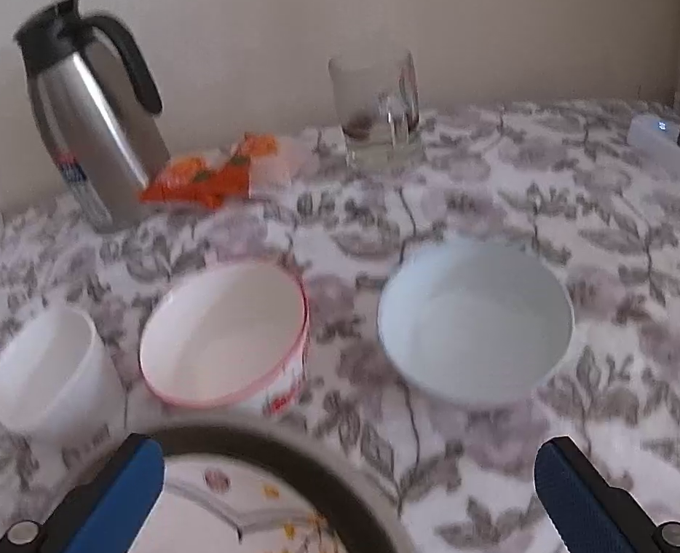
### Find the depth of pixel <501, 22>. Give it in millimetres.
462 mm.

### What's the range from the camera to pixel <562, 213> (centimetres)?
I'd say 35.5 cm.

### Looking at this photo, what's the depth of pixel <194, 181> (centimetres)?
Roughly 44.8 cm.

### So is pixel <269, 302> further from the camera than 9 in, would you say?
Yes

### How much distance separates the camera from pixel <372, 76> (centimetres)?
It's 37.0 cm away.

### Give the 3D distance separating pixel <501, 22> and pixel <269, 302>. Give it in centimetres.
I get 44.0 cm.

